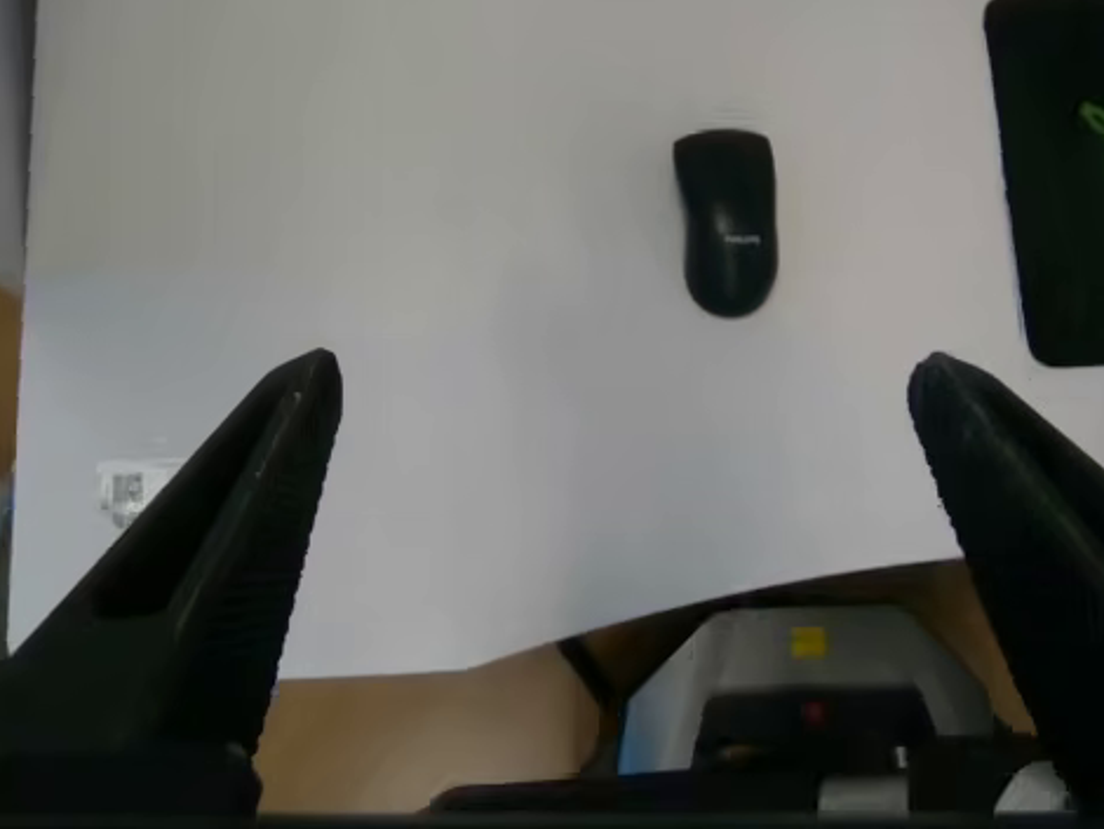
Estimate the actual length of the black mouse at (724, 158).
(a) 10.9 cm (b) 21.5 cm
(a) 10.9 cm
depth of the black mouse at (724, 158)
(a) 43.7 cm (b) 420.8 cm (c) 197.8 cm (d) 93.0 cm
(a) 43.7 cm
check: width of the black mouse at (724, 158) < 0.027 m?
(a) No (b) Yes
(a) No
